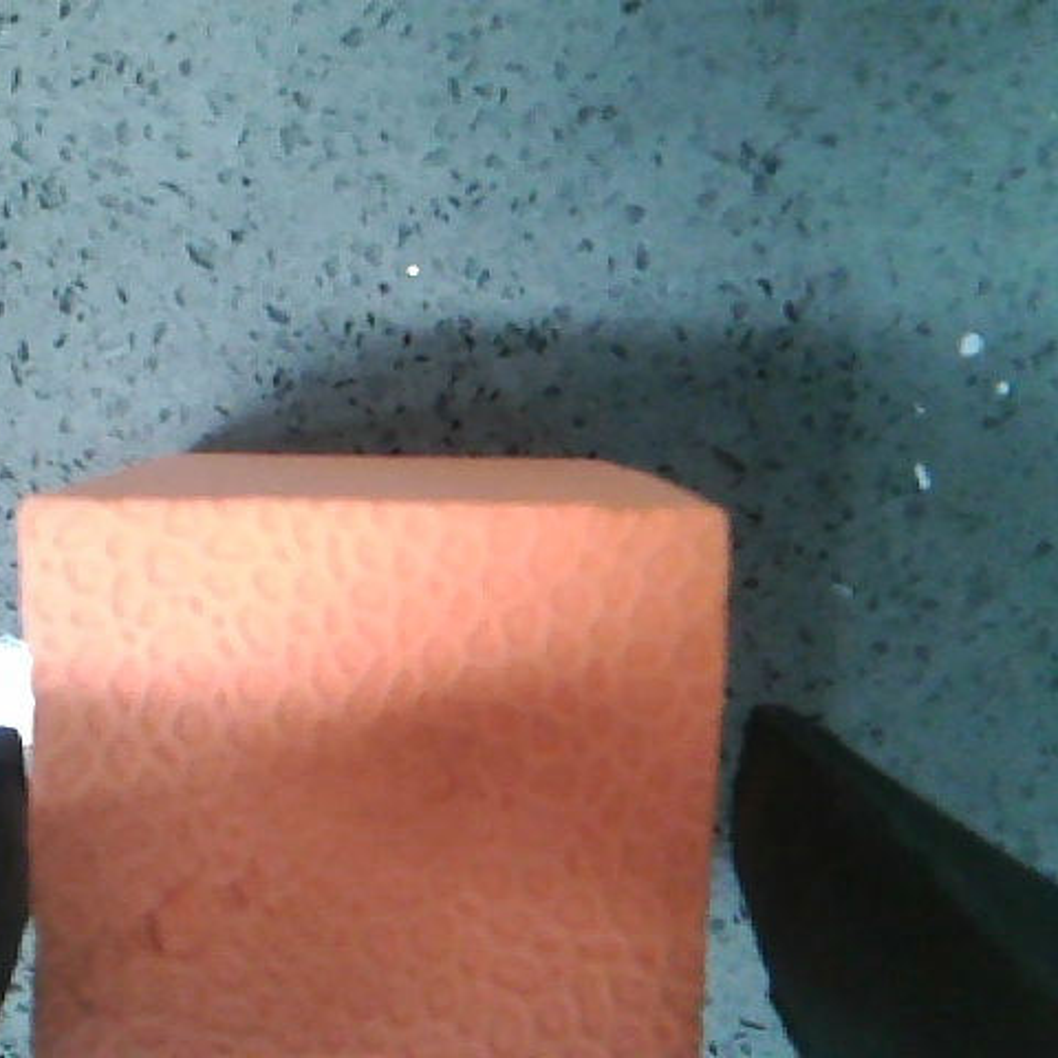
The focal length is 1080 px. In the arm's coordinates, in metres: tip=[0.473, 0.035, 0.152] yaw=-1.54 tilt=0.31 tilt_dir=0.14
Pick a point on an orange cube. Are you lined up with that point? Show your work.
Orange cube: at (380, 715)
Going straight down, the gripper lands at: (408, 801)
Offset right in the image: about -0.002 m
Offset up in the image: about 0.015 m
Image right, in the arm's axes = (cos(yaw), sin(yaw)) = (cos(-1.54), sin(-1.54)) = (0.031, -1.000)
Image up, in the arm's axes = (-sin(yaw), cos(yaw)) = (1.000, 0.031)
Move = offset right * image right + offset up * image up = -0.002 * (0.031, -1.000) + 0.015 * (1.000, 0.031) = (0.015, 0.002) m
Target = tip + move = (0.473, 0.035) + (0.015, 0.002) = (0.488, 0.037) m
Distance to move = sqrt(0.015^2 + 0.002^2) = 0.015 m
Lined up (within 0.02 m)? 0.015 < 0.02, so yes
